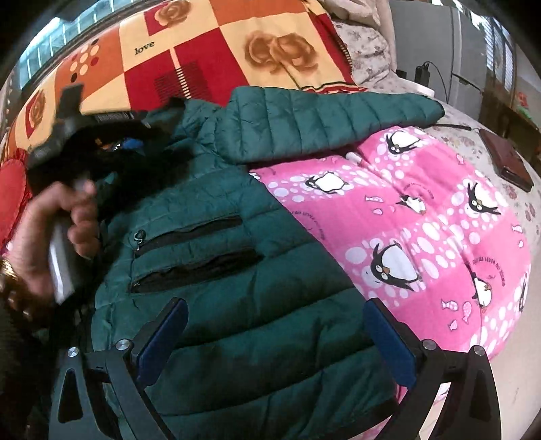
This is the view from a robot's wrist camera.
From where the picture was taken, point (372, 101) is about 28 centimeters away.
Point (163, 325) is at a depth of 8 centimeters.
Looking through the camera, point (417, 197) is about 22 centimeters away.
